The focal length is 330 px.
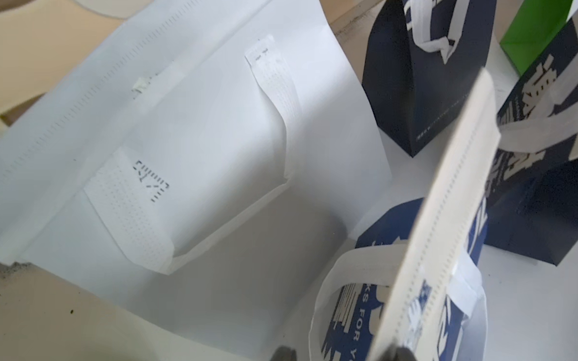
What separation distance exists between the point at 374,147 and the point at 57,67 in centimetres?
30.9

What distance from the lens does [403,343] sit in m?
0.088

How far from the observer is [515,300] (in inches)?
11.52

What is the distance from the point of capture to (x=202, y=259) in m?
0.241

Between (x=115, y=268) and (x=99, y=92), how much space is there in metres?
0.094

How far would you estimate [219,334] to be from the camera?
0.902 feet

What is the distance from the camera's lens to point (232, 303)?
0.272m

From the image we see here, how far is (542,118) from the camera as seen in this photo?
0.694 ft

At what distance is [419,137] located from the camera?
1.169 ft

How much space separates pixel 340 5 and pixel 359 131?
0.294 meters

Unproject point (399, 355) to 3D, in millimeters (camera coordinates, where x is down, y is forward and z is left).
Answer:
(44, 84, -30)

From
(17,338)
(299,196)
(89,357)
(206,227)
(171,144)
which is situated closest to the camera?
(171,144)

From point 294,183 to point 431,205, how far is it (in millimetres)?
181

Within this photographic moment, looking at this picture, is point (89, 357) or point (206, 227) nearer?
point (206, 227)

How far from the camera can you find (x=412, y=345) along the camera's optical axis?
92 mm

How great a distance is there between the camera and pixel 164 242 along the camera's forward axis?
0.222 m

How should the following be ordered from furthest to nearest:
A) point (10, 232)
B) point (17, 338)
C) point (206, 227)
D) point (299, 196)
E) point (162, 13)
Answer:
point (17, 338), point (299, 196), point (206, 227), point (162, 13), point (10, 232)

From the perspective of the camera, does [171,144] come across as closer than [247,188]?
Yes

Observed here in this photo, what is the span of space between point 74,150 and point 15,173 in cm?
2.4

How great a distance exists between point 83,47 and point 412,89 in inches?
12.48

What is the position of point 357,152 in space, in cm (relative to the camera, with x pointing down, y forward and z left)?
(-2.5, 30.3, -6.7)

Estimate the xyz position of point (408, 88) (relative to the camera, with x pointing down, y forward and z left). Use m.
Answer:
(-0.083, 0.298, -0.116)

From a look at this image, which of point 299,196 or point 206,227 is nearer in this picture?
point 206,227
